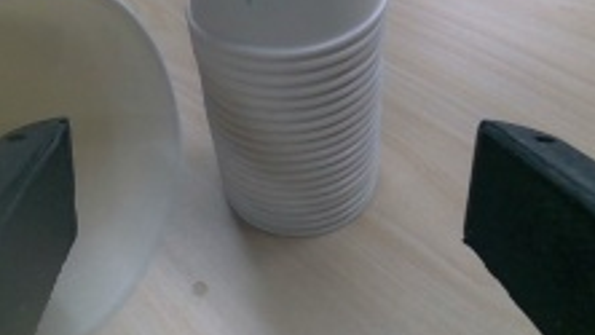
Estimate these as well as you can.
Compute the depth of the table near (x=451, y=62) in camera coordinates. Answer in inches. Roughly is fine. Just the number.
13
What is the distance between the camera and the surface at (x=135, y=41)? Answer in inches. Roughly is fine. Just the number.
6
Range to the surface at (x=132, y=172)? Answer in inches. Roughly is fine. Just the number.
6
